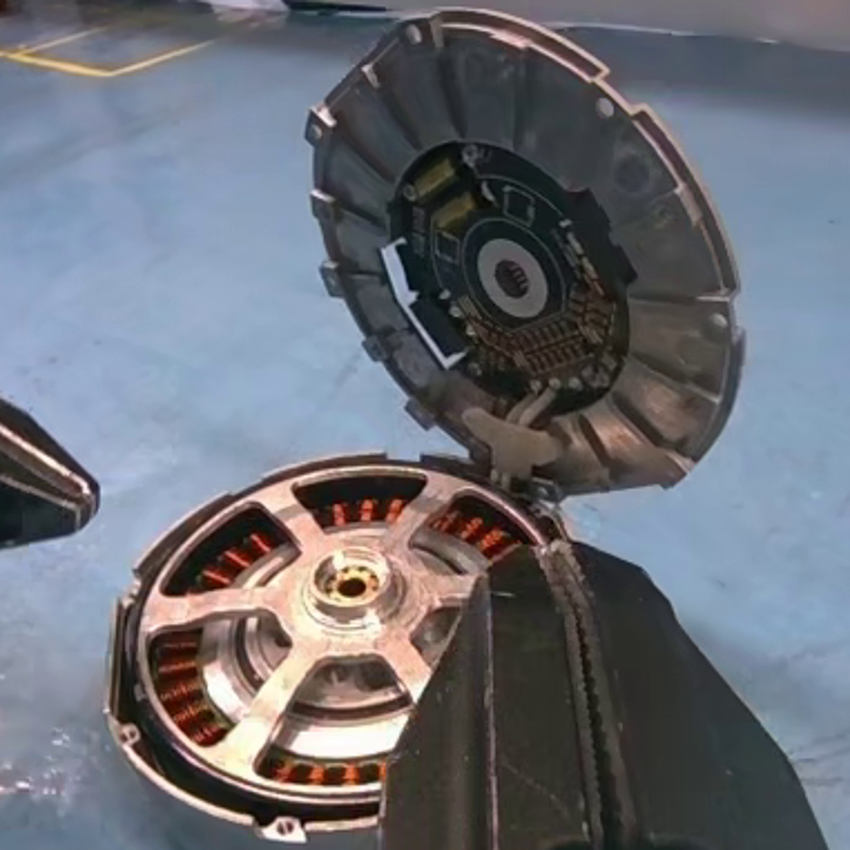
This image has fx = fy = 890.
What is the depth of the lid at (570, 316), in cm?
15.5
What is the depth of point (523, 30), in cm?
12.9
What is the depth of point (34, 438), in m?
0.16
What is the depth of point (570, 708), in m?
0.07
